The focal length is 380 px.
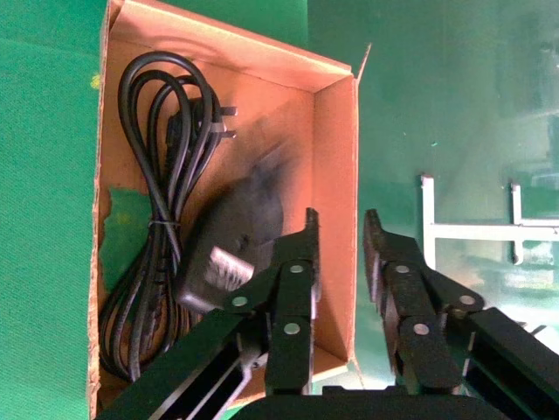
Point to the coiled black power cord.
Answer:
(159, 149)

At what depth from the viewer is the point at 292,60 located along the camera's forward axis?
0.913ft

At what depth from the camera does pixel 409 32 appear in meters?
1.55

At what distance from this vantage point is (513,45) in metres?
2.07

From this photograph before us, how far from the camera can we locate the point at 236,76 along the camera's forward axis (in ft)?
0.98

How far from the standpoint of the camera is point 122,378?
24.7 centimetres

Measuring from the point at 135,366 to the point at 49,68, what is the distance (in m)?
0.18

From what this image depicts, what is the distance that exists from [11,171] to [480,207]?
1966 millimetres

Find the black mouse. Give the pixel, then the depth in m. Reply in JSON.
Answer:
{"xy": [238, 233], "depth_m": 0.276}

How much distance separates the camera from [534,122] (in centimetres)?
218.8

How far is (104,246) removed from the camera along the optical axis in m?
0.25

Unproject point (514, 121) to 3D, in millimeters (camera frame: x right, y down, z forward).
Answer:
(1339, -508, 2047)

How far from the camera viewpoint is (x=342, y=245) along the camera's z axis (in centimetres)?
31.3

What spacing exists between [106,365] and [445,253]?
65.10 inches

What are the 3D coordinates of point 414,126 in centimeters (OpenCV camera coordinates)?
(56.7, -35.0, 155.2)

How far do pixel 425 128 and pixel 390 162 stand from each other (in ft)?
0.92

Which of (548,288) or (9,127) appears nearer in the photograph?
(9,127)

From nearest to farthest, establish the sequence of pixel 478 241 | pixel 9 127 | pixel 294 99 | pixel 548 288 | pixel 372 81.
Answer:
pixel 9 127 < pixel 294 99 < pixel 372 81 < pixel 478 241 < pixel 548 288

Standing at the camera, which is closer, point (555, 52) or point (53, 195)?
point (53, 195)
